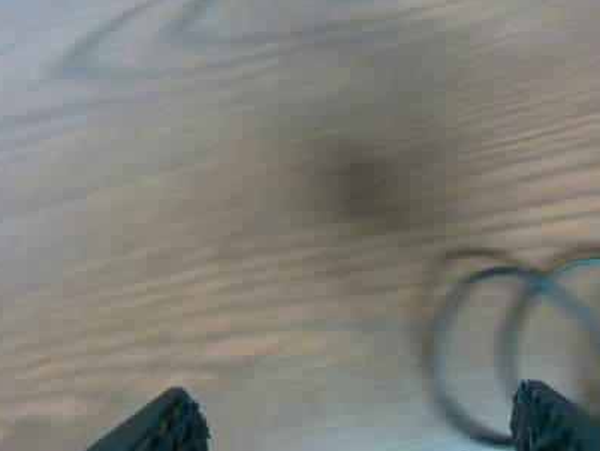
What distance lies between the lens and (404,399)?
26.1 centimetres

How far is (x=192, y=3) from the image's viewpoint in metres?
0.38

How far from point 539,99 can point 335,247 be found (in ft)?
0.51

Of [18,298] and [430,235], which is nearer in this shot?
[430,235]

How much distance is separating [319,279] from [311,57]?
15.4cm

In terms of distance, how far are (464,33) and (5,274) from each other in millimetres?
346

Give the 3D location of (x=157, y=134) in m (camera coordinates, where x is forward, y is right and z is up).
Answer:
(0.349, -0.096, 0.062)

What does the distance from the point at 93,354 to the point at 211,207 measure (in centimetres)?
11.7

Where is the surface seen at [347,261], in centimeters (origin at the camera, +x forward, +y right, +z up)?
(29.1, 2.9, -2.2)

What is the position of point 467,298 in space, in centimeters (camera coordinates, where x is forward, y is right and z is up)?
(26.7, 9.6, -4.2)

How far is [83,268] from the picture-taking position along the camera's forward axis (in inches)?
13.12

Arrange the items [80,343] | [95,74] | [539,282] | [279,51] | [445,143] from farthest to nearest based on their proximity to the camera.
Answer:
1. [95,74]
2. [279,51]
3. [80,343]
4. [445,143]
5. [539,282]

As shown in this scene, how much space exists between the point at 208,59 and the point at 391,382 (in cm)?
25.2

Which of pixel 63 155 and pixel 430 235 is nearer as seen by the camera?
pixel 430 235

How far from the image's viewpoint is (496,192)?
0.919ft

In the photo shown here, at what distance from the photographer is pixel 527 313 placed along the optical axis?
0.843ft

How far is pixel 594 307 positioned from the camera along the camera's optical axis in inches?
9.80

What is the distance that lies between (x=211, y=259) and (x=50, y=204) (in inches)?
5.04

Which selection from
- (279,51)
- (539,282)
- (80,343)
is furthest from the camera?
(279,51)

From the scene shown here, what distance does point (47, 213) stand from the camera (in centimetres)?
35.2

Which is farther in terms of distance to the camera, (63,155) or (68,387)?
(63,155)

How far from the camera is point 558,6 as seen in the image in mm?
304

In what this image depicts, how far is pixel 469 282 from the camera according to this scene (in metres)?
0.27
